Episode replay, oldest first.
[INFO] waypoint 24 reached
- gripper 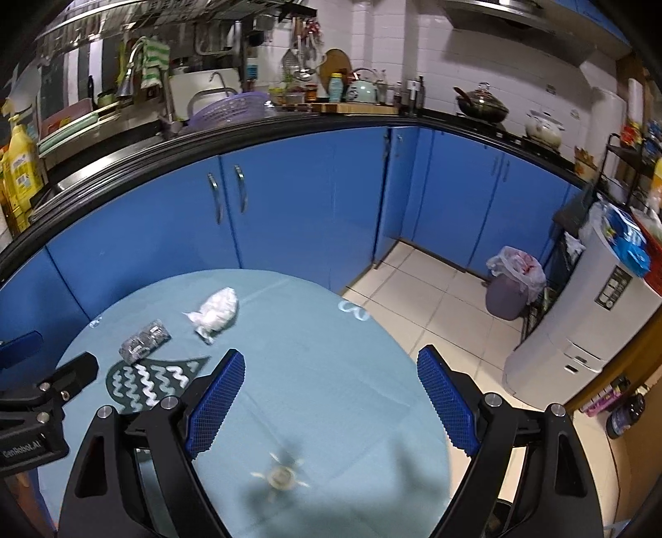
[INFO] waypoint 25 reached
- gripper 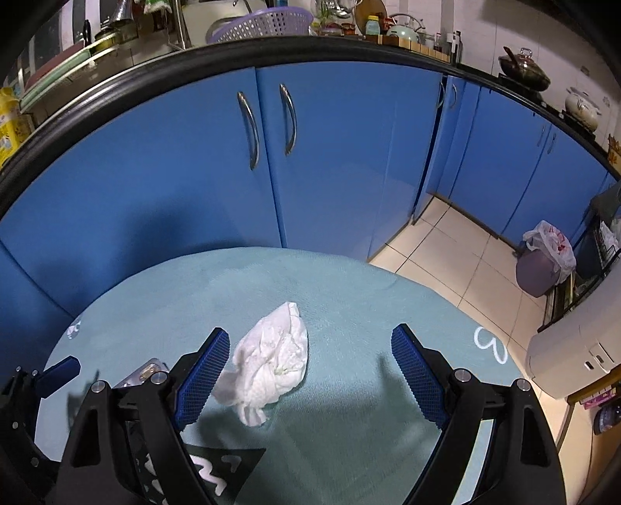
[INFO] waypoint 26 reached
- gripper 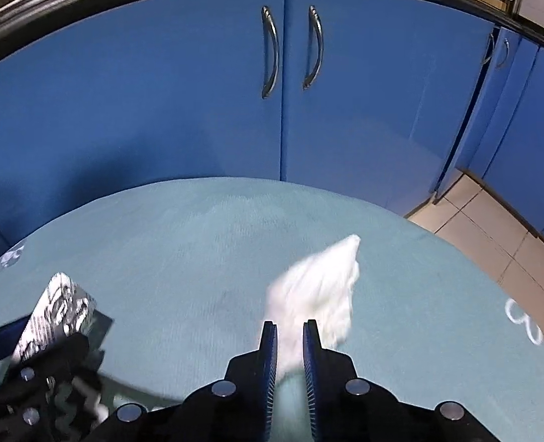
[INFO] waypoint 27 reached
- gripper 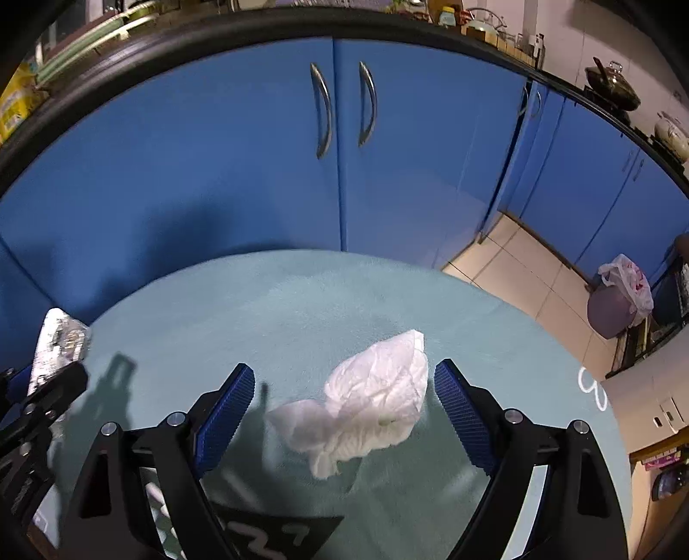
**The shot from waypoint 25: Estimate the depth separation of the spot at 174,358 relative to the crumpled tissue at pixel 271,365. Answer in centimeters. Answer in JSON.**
{"answer_cm": 2.6}

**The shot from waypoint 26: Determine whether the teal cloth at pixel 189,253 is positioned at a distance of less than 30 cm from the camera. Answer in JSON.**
{"answer": true}

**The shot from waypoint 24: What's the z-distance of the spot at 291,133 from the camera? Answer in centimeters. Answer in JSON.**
{"answer_cm": 52.4}

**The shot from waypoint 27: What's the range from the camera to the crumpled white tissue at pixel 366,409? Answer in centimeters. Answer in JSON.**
{"answer_cm": 10.9}

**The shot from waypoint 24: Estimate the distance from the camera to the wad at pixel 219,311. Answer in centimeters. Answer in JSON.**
{"answer_cm": 29.0}

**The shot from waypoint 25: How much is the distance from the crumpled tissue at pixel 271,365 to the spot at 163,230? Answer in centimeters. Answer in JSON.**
{"answer_cm": 23.4}

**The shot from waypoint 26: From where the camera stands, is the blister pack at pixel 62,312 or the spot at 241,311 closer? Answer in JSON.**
{"answer": "blister pack at pixel 62,312"}

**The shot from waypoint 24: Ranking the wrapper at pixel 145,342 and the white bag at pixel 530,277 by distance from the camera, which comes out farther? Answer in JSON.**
{"answer": "white bag"}

